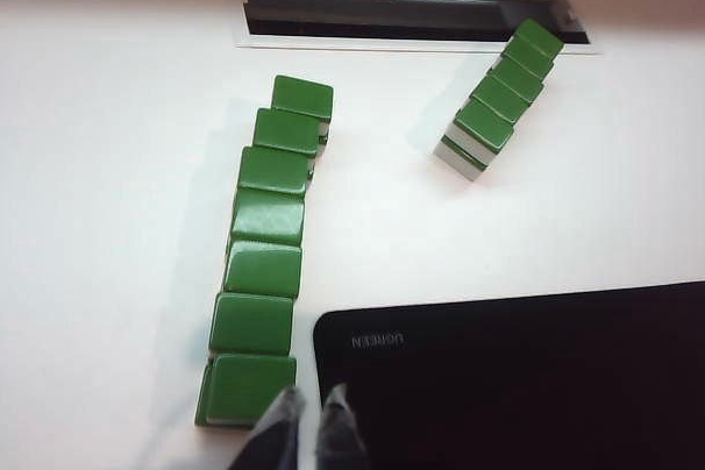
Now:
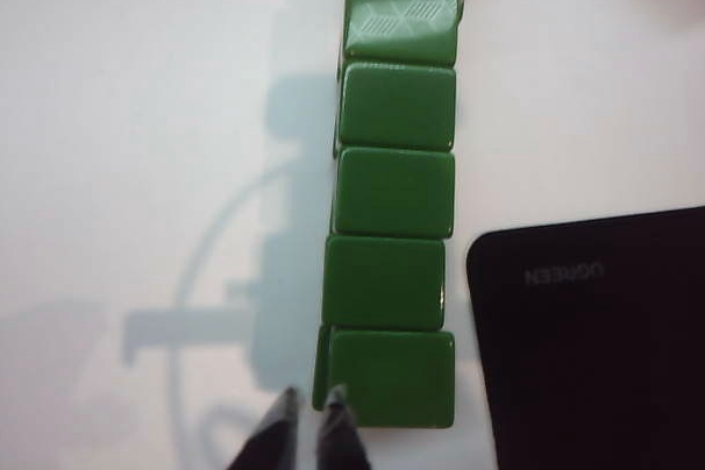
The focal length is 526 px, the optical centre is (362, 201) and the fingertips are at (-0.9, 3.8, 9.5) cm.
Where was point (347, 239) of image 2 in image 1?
[231, 296]
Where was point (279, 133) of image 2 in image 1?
[189, 241]
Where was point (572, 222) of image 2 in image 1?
[385, 307]
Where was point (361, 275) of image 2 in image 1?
[238, 318]
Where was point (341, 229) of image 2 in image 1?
[227, 290]
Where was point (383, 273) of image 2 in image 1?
[253, 318]
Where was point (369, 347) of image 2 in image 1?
[240, 365]
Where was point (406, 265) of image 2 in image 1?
[268, 313]
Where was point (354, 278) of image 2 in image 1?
[233, 320]
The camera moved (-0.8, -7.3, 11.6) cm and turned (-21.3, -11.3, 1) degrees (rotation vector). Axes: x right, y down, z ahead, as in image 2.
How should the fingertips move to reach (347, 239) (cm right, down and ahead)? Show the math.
Match in image 1: (231, 296)
Lens distortion: small
Corrected for the turn = (231, 296) rotated by (21.3, 11.3, -1) degrees = (338, 99)
Parallax in y = 99 - 239 = -140 px
Pixels from centre = 99 - 201 = -102 px
Depth = (focal length · move down - pixels from centre · move ahead) / parallax = (526 · (-7.3) - (-102) · 11.6) / (-140) = (-3839.8 - (-1183.2)) / (-140) = -2656.6 / (-140) = 19.0 cm
Right of the camera = (x - centre x) · depth / focal length = (347 - 362) · 19.0 / 526 = -0.5 cm
Down from the camera = (y - centre y) · depth / focal length = (239 - 201) · 19.0 / 526 = 1.4 cm
Offset = (right, down, depth) - fingertips = (-0.5, 1.4, 19.0) - (-0.9, 3.8, 9.5) = (0.4, -2.4, 9.5) cm
Would closing now pinch that exact spot? no
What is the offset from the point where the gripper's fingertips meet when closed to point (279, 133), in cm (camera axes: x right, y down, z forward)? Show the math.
Match in image 1: (189, 241)
Lens distortion: small
Corrected for the turn = (189, 241) rotated by (21.3, 11.3, -1) degrees = (294, 45)
Parallax in y = 45 - 133 = -88 px
Pixels from centre = 45 - 201 = -156 px
Depth = (focal length · move down - pixels from centre · move ahead) / parallax = (526 · (-7.3) - (-156) · 11.6) / (-88) = (-3839.8 - (-1809.6)) / (-88) = -2030.2 / (-88) = 23.1 cm
Right of the camera = (x - centre x) · depth / focal length = (279 - 362) · 23.1 / 526 = -3.6 cm
Down from the camera = (y - centre y) · depth / focal length = (133 - 201) · 23.1 / 526 = -3.0 cm
Offset = (right, down, depth) - fingertips = (-3.6, -3.0, 23.1) - (-0.9, 3.8, 9.5) = (-2.7, -6.8, 13.6) cm
Would closing now pinch that exact spot? no
